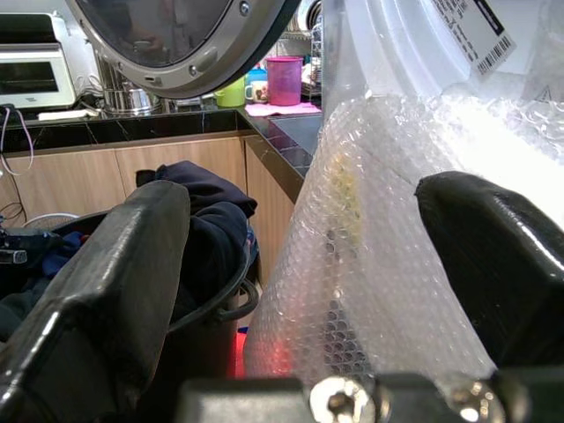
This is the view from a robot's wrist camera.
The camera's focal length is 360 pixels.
* **bubble wrap pixel:** x=370, y=265
* **pixel x=357, y=226 z-depth (centimetres):** 25
